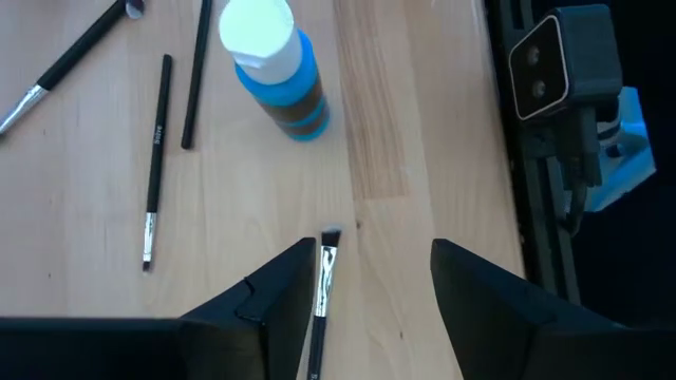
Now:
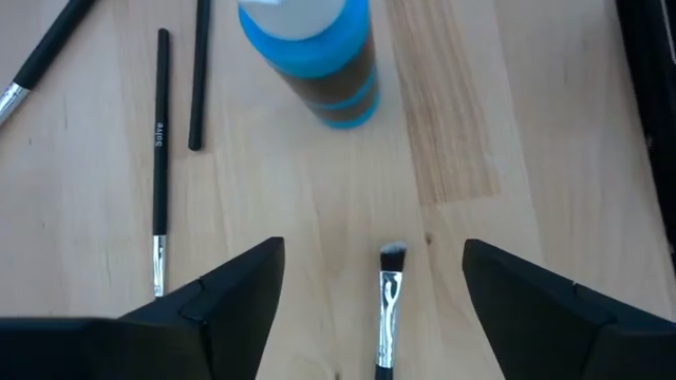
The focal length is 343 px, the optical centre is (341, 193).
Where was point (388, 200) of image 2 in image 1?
[330, 194]
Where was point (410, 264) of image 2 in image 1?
[343, 242]
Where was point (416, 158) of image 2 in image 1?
[352, 166]
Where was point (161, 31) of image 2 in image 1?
[165, 56]
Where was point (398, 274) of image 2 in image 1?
[334, 249]
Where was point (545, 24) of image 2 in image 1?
[445, 80]
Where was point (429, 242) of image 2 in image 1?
[358, 226]
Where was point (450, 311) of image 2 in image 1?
[370, 278]
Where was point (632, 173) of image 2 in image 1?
[496, 185]
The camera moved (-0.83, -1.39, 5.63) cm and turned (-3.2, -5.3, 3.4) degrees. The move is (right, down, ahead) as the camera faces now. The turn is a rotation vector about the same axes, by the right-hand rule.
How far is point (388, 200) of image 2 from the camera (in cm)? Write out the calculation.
Same point in image 1: (330, 194)
Lens distortion: small
Without the rotation = (330, 194) rotated by (3.2, 5.3, -3.4) degrees = (361, 175)
Disparity in x = 361 - 388 = -27 px
Pixels from centre = 361 - 341 = 20 px
Depth = (focal length * move right - pixels from centre * move ahead) / disparity = (343 * (-0.83) - 20 * 5.63) / (-27) = (-284.69 - 112.6) / (-27) = -397.29 / (-27) = 14.7 cm
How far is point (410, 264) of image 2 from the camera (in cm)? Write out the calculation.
Same point in image 1: (343, 242)
Lens distortion: small
Without the rotation = (343, 242) rotated by (3.2, 5.3, -3.4) degrees = (377, 222)
Disparity in y = 222 - 264 = -42 px
Pixels from centre = 222 - 193 = 29 px
Depth = (focal length * move down - pixels from centre * move ahead) / disparity = (343 * (-1.39) - 29 * 5.63) / (-42) = (-476.77 - 163.27) / (-42) = -640.04 / (-42) = 15.2 cm
